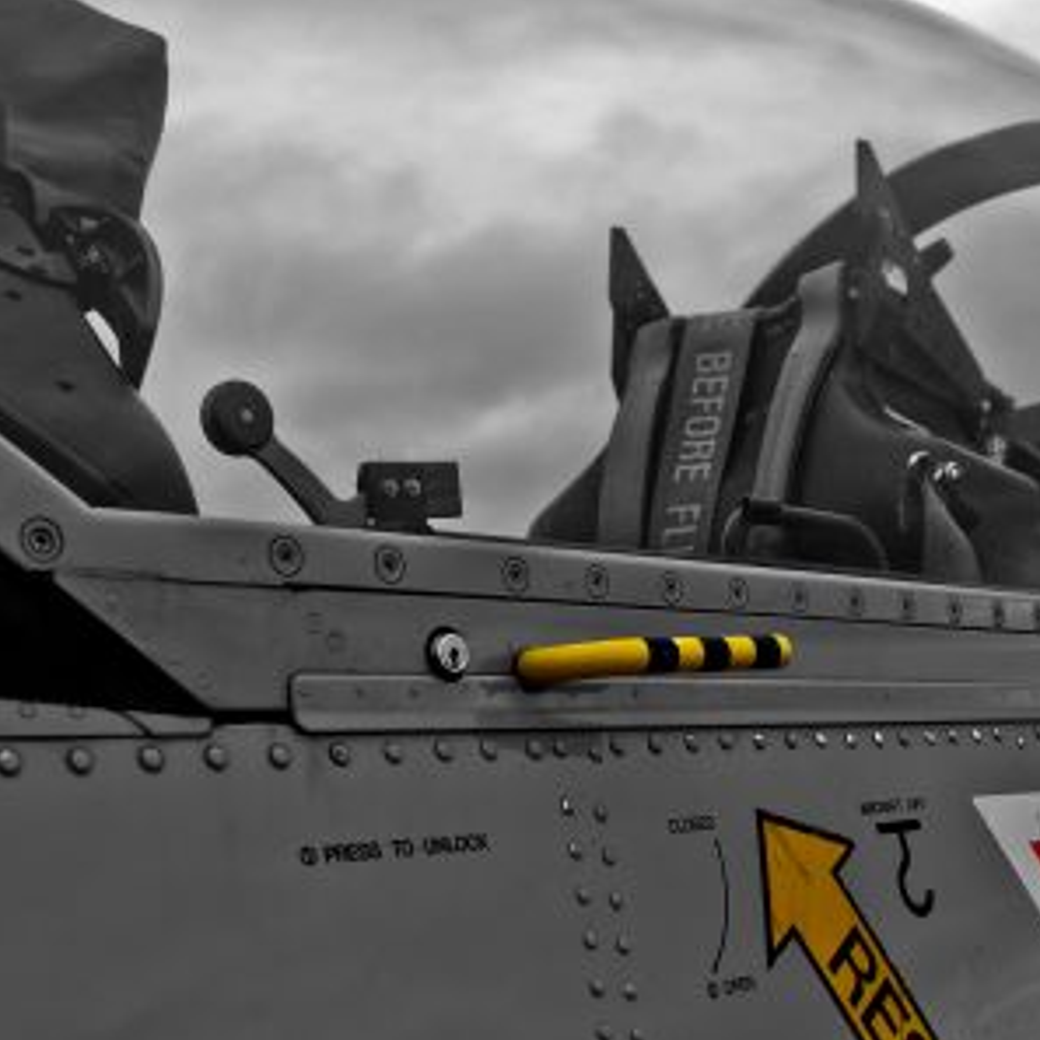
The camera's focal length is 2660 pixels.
Q: Give the depth of the yellow and black striped rod relative to the camera. Measure in metres.
A: 1.26m
